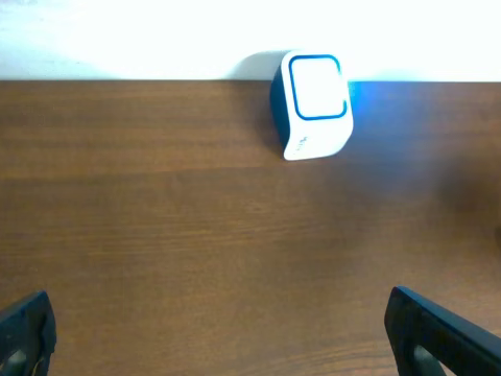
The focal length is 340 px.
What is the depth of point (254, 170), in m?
0.469
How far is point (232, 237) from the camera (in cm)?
42.4
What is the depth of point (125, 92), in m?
0.489
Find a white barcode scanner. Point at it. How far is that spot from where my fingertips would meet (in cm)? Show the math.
Where the fingertips would meet: at (219, 309), depth ≈ 9.5 cm
White barcode scanner: at (310, 103), depth ≈ 44.1 cm
Forward = object depth - fingertip depth = 44.1 - 9.5 = 34.6 cm
Right of the fingertips ≈ 11.4 cm
Down from the fingertips ≈ -14.5 cm
Distance = √(forward² + right² + down²) = √(34.6² + 11.4² + (-14.5)²) = 39.2 cm
